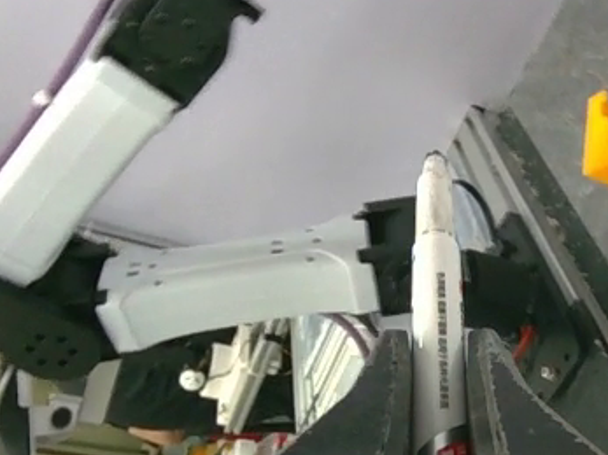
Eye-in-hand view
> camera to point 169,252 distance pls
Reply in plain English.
I'd say 57.9 cm.
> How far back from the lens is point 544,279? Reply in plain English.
Depth: 57.7 cm.
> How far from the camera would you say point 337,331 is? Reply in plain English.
Somewhere near 108.8 cm.
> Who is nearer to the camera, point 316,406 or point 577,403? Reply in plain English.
Going with point 577,403.
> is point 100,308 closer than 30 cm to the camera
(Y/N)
N
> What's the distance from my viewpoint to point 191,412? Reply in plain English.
It's roughly 164.1 cm from the lens.
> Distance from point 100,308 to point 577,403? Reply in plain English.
~33.9 cm
